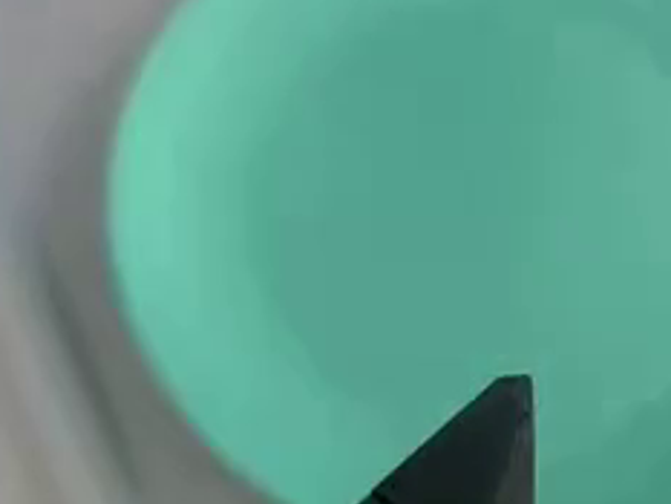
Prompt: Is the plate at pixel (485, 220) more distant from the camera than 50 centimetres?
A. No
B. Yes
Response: A

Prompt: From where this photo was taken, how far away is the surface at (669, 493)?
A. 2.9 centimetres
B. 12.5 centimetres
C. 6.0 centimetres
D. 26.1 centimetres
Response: D

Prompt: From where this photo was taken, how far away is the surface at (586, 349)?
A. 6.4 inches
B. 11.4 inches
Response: B

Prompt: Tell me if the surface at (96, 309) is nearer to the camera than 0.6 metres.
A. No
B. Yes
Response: B

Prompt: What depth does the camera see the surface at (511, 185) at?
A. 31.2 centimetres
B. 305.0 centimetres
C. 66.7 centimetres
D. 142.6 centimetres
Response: A

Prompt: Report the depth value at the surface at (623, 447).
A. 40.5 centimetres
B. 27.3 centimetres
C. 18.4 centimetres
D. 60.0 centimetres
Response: B

